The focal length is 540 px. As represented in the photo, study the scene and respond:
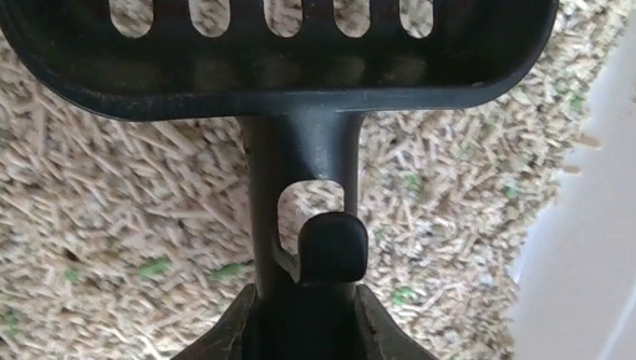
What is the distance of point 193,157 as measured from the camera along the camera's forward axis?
139 mm

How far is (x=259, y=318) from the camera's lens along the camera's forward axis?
0.391 ft

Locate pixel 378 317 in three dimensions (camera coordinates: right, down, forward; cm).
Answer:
(1.4, 3.1, 11.8)

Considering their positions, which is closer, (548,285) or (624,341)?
(624,341)

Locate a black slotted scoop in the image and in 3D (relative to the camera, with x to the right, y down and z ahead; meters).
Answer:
(276,9), at (-0.009, -0.038, 0.124)

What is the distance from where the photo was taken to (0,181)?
136 millimetres

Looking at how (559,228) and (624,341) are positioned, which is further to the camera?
(559,228)

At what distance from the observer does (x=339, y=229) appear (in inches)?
4.33

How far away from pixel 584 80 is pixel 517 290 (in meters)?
0.078

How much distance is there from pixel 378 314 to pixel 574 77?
9.9cm

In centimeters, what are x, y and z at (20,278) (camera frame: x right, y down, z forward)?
(-8.2, 2.7, 14.7)

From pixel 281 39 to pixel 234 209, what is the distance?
5.0cm

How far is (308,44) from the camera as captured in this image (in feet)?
0.388

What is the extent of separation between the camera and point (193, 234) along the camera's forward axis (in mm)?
149

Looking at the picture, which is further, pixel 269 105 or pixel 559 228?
pixel 559 228

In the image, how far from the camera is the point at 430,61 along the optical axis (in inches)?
4.72

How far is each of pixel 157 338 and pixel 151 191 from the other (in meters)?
0.052

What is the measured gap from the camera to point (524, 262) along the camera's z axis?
0.631 ft
